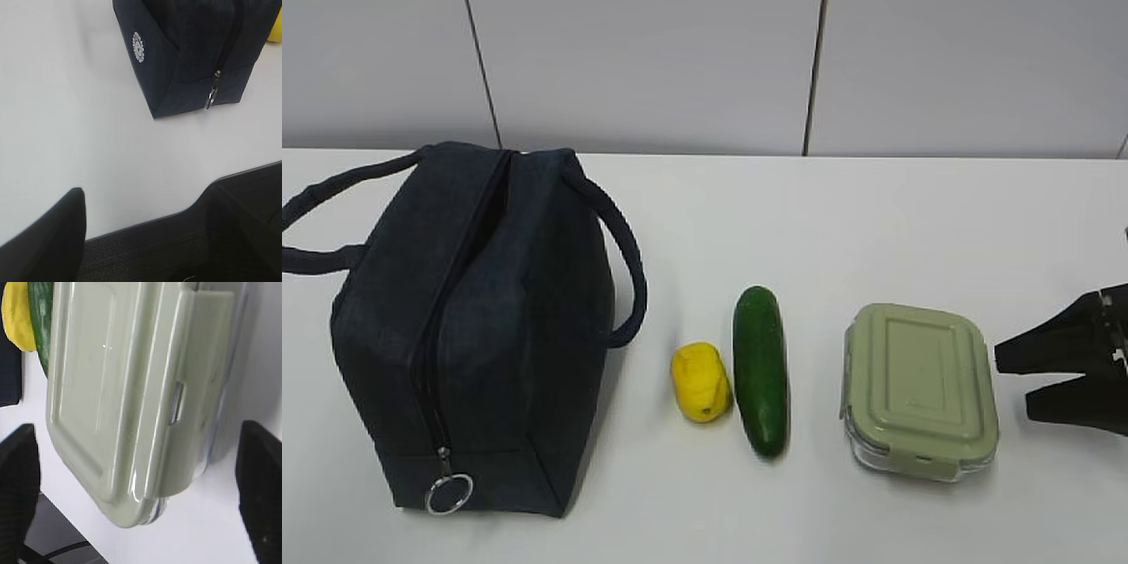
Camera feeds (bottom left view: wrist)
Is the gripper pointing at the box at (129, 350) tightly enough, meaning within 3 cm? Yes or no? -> yes
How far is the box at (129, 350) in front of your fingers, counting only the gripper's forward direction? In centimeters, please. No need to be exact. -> 4 cm
